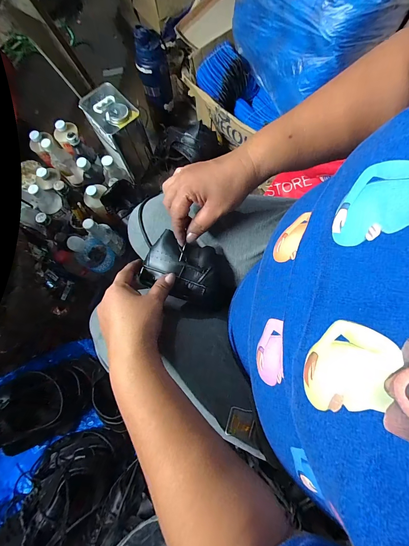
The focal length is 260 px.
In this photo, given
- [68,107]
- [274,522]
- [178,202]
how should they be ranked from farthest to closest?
[68,107], [178,202], [274,522]

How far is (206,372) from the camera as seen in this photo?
31.9cm

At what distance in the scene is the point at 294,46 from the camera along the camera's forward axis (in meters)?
0.530

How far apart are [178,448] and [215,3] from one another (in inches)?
43.39

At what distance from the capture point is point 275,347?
21.5 cm

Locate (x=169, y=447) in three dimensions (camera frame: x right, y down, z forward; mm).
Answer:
(-27, 136, 202)

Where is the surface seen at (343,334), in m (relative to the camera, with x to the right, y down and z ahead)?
(0.079, 0.035, 0.147)

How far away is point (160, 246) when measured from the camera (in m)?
0.347

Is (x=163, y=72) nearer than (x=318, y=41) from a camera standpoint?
No

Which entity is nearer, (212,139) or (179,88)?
(212,139)

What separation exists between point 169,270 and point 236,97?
1.981 ft

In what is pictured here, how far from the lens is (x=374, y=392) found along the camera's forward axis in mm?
123

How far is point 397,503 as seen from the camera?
10.9 centimetres

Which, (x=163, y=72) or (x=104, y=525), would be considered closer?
(x=104, y=525)

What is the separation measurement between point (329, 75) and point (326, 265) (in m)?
0.549

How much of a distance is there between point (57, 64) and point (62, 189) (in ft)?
1.141

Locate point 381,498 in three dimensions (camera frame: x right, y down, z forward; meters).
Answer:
(0.076, 0.097, 0.112)

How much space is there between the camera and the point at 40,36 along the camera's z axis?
2.173ft

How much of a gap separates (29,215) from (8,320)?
374mm

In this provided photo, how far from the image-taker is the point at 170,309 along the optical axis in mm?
362

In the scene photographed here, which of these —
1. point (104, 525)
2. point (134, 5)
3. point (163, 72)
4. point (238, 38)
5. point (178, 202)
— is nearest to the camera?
point (178, 202)

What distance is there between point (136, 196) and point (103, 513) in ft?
2.350

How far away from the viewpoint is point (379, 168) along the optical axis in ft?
0.509
